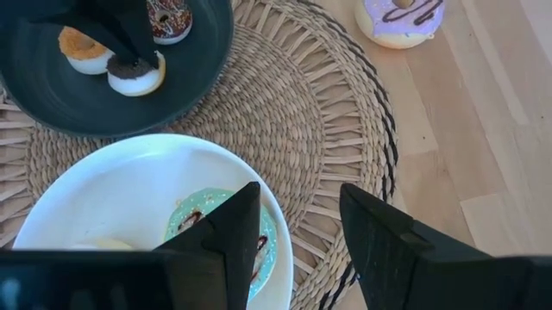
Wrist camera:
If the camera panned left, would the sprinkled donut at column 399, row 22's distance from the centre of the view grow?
yes
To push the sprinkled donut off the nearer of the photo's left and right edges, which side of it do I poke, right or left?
left
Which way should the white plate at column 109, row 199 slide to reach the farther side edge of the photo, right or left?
right
